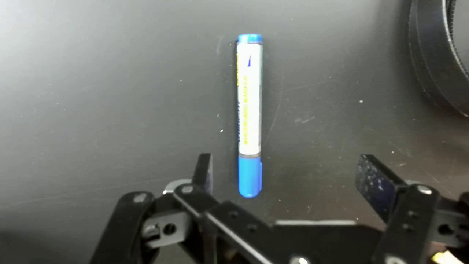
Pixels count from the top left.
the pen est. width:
2 cm
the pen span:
13 cm
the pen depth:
20 cm
